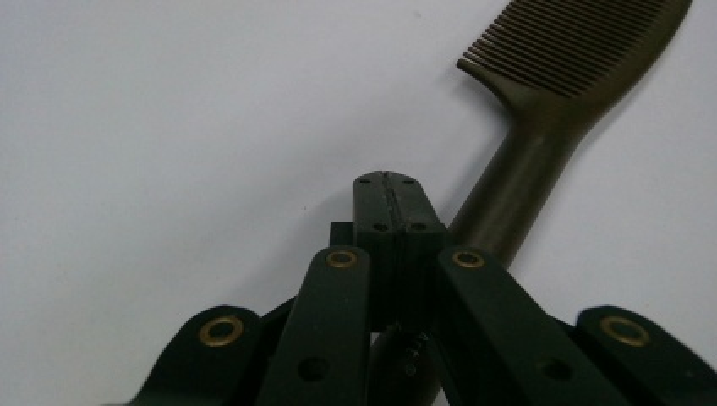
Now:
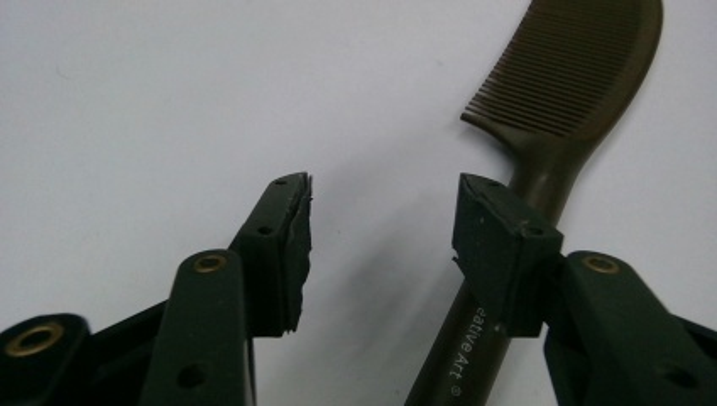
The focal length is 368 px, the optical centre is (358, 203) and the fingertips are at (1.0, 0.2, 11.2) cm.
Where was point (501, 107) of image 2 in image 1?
[504, 57]
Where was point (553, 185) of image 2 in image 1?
[551, 149]
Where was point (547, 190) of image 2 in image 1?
[541, 155]
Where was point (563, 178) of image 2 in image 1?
[563, 142]
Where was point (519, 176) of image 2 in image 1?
[513, 138]
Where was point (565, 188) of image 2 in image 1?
[564, 153]
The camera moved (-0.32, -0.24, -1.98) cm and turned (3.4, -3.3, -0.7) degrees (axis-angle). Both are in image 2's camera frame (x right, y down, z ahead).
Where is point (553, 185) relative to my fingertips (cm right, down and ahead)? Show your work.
Same point in image 1: (551, 149)
Lens distortion: small
Without the rotation = (551, 149) rotated by (-3.4, 3.3, 0.7) degrees = (578, 172)
Shift in x = 578 - 553 = 25 px
Pixels from centre = 578 - 358 = 220 px
Depth = (focal length * move right - pixels from centre * move ahead) / shift = (368 * (-0.32) - 220 * (-1.98)) / 25 = (-117.76 - (-435.6)) / 25 = 317.84 / 25 = 12.7 cm
Right of the camera = (x - centre x) * depth / focal length = (553 - 358) * 12.7 / 368 = 6.7 cm
Down from the camera = (y - centre y) * depth / focal length = (185 - 203) * 12.7 / 368 = -0.6 cm
Offset = (right, down, depth) - fingertips = (6.7, -0.6, 12.7) - (1.0, 0.2, 11.2) = (5.7, -0.8, 1.5) cm
Between the fingers? no
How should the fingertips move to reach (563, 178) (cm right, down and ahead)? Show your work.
Same point in image 1: (563, 142)
Lens distortion: small
Without the rotation = (563, 142) rotated by (-3.4, 3.3, 0.7) degrees = (591, 165)
Shift in x = 591 - 563 = 28 px
Pixels from centre = 591 - 358 = 233 px
Depth = (focal length * move right - pixels from centre * move ahead) / shift = (368 * (-0.32) - 233 * (-1.98)) / 28 = (-117.76 - (-461.34)) / 28 = 343.58 / 28 = 12.3 cm
Right of the camera = (x - centre x) * depth / focal length = (563 - 358) * 12.3 / 368 = 6.9 cm
Down from the camera = (y - centre y) * depth / focal length = (178 - 203) * 12.3 / 368 = -0.8 cm
Offset = (right, down, depth) - fingertips = (6.9, -0.8, 12.3) - (1.0, 0.2, 11.2) = (5.9, -1.0, 1.1) cm
Between the fingers? no
